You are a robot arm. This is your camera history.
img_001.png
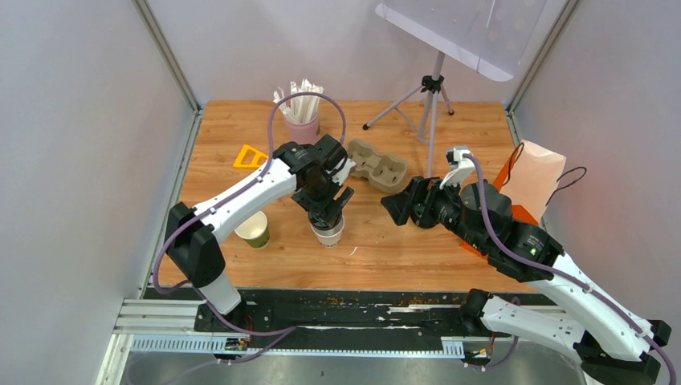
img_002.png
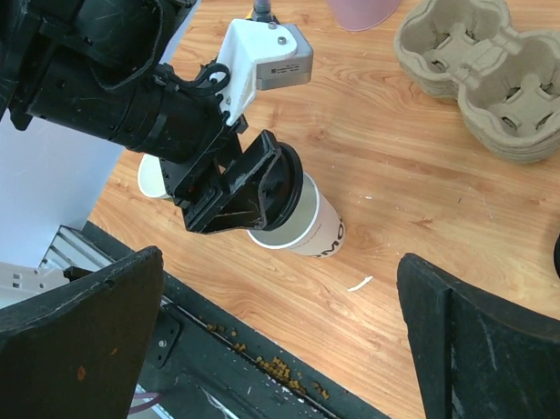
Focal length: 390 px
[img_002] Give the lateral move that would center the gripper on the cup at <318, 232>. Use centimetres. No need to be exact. Right: 3 centimetres.
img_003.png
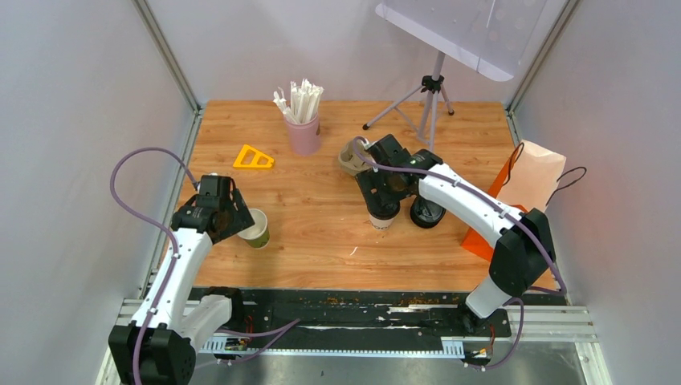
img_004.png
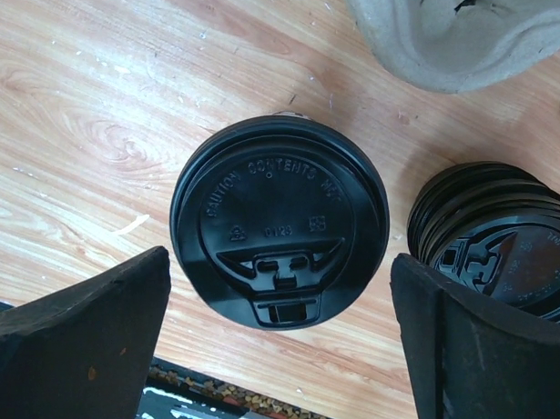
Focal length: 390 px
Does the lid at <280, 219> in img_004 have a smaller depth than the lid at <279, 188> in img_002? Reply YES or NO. YES.
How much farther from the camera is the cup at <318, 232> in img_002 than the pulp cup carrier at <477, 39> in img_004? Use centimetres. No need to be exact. 24 centimetres.
